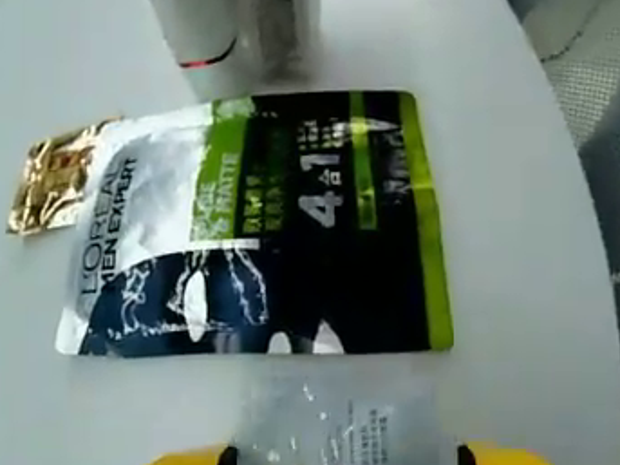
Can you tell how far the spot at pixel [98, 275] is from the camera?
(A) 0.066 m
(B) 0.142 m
(B)

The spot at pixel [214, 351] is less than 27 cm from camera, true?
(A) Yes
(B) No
(A)

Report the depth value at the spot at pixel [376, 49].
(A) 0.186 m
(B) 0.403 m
(A)

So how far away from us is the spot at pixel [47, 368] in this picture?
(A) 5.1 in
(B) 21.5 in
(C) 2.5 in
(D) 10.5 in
(A)

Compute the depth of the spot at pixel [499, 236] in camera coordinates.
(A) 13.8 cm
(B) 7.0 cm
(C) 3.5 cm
(A)

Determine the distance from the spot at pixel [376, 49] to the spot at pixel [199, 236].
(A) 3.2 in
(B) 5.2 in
(B)

